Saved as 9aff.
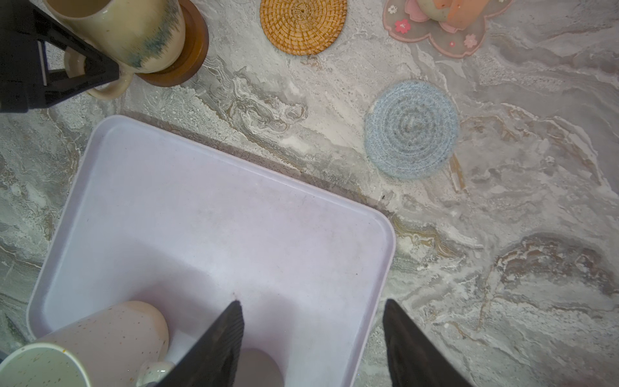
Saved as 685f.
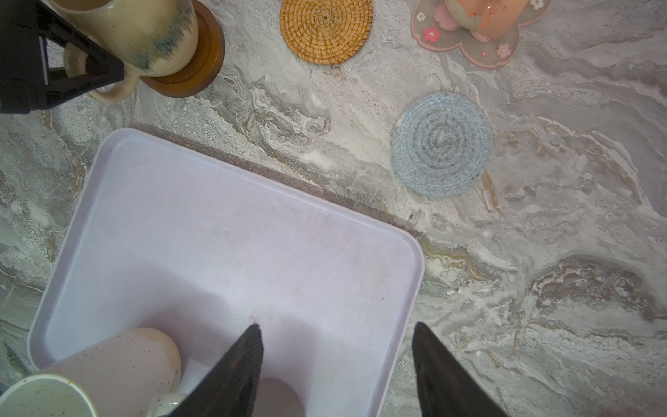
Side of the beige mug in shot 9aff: left.
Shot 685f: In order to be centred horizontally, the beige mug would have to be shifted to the right.
